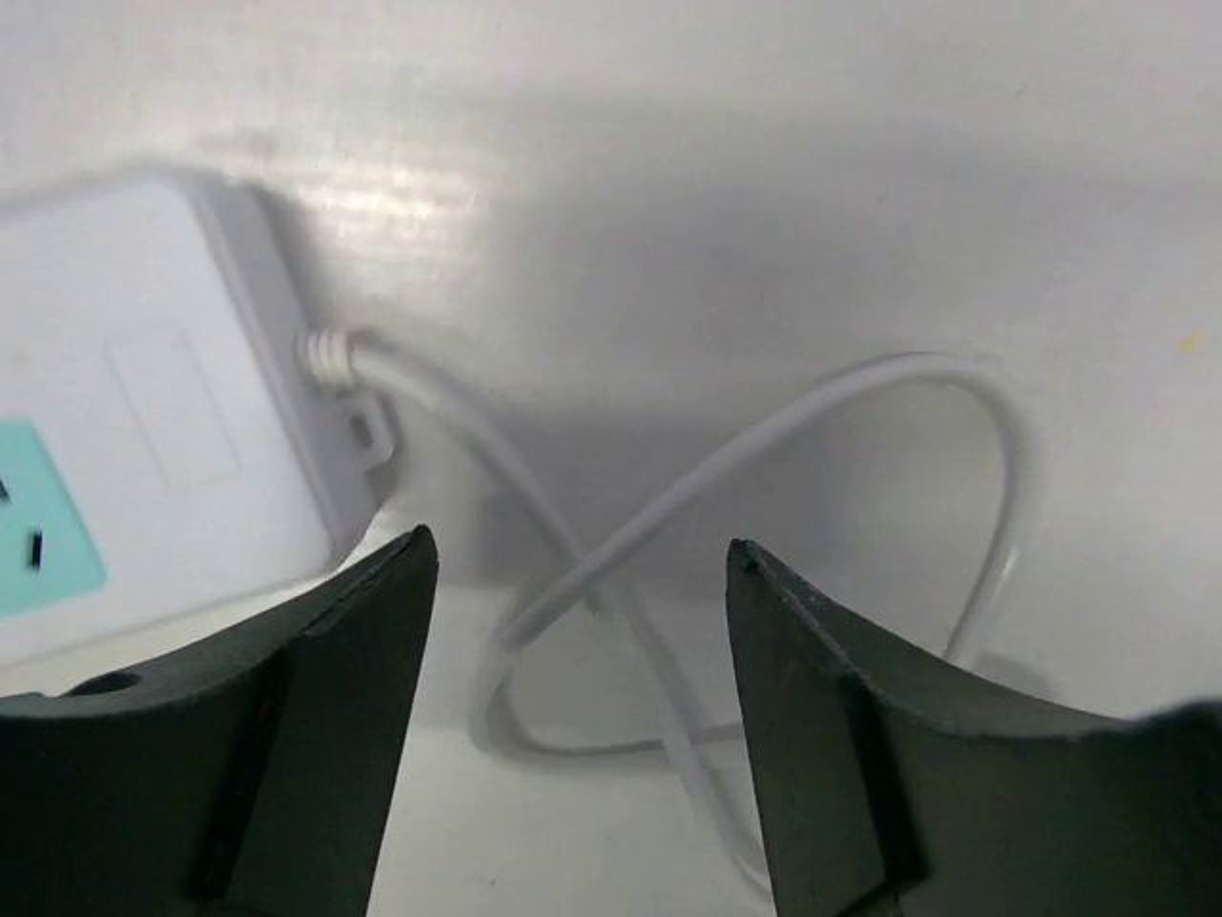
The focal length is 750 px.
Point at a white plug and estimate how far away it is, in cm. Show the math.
Location: (180, 476)
Edges: (98, 186), (211, 604)
Apparent size = √((211 − 98)² + (604 − 186)²) = 433 px
Physical size ≈ 7.7 cm
Depth = focal length × physical size ÷ apparent size = 750 × 7.7 ÷ 433 = 13.3 cm
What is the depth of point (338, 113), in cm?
15.1
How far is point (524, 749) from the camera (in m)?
0.19
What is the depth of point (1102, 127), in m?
0.16
